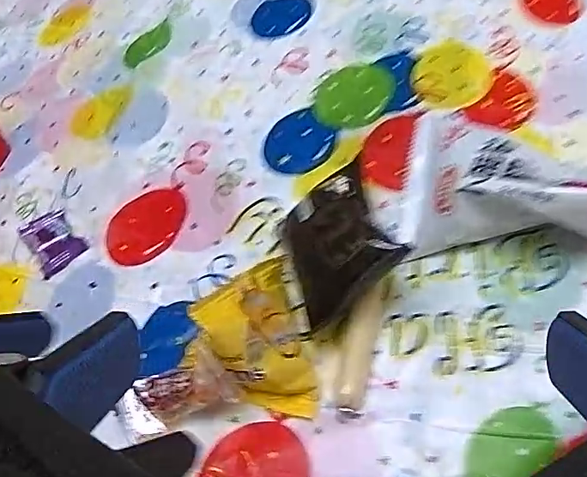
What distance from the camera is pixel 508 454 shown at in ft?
0.704

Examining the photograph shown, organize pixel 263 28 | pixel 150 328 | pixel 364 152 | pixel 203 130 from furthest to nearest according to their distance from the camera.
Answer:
pixel 263 28 → pixel 203 130 → pixel 364 152 → pixel 150 328

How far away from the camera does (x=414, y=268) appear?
271mm

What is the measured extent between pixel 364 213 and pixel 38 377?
7.25 inches

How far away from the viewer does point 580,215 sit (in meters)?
0.230

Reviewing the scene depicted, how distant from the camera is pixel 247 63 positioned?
38.3 centimetres

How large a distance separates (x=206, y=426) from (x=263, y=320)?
2.06 inches

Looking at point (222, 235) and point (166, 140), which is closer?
point (222, 235)

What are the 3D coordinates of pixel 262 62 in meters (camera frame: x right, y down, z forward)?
(-0.020, -0.107, 0.381)

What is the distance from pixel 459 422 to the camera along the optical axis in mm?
227

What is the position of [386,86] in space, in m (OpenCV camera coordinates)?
(0.051, -0.083, 0.342)

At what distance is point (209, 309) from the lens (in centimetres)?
23.2

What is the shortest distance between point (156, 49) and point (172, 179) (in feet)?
0.418

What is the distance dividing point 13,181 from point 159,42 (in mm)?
137

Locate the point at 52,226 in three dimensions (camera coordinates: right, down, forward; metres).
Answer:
(-0.132, -0.004, 0.335)

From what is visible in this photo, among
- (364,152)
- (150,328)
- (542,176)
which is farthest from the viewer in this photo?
(364,152)

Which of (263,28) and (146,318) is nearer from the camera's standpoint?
(146,318)

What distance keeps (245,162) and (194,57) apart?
10.9 centimetres

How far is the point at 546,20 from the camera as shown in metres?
0.347

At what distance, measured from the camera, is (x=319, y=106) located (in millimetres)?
345

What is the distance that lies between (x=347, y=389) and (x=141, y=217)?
0.147 metres

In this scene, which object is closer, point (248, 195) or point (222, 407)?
point (222, 407)

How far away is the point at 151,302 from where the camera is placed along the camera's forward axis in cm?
29.2
